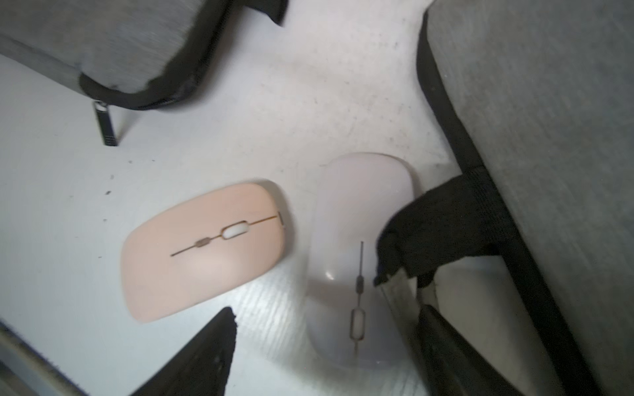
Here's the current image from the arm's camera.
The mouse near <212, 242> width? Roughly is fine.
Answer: about 6 cm
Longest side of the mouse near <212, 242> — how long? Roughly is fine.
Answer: about 11 cm
